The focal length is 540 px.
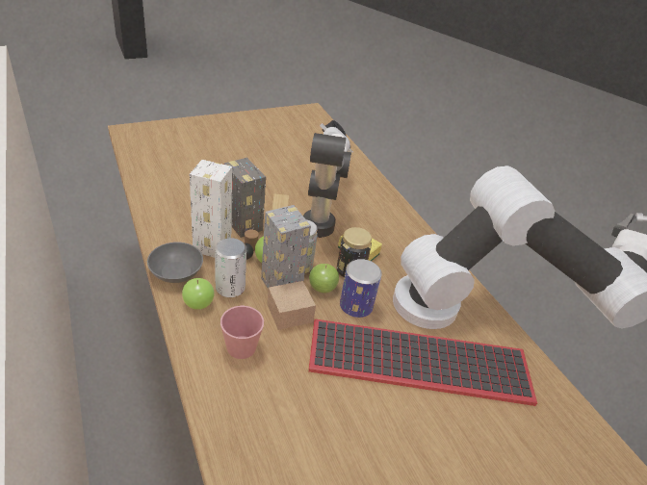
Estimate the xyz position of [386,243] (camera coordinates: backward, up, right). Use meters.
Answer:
(-1.390, -0.004, 0.158)

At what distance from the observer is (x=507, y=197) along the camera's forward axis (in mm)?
1053

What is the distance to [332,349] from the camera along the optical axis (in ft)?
3.561

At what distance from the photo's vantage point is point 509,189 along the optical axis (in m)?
1.063

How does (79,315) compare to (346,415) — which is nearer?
(346,415)

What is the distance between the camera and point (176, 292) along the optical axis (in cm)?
117.4

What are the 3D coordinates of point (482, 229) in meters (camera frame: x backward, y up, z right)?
(-1.089, 0.025, 0.309)

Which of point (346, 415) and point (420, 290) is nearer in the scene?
point (346, 415)

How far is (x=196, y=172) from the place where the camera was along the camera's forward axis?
3.758ft

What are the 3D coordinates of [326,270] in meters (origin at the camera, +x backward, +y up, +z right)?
(-1.196, -0.062, 0.007)

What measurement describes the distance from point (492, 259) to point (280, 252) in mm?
1505

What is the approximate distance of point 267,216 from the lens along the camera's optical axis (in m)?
1.112

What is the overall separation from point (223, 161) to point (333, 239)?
1.490ft

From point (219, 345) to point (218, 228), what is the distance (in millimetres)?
277

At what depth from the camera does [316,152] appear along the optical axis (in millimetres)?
1155

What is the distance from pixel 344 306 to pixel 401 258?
163mm

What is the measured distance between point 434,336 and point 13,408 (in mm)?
790

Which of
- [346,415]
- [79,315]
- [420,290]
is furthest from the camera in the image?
[79,315]

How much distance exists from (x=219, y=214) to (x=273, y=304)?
23.7cm

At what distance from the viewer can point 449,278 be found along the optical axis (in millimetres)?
1101

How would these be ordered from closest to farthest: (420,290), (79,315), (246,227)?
(420,290) < (246,227) < (79,315)

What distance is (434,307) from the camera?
3.773 ft
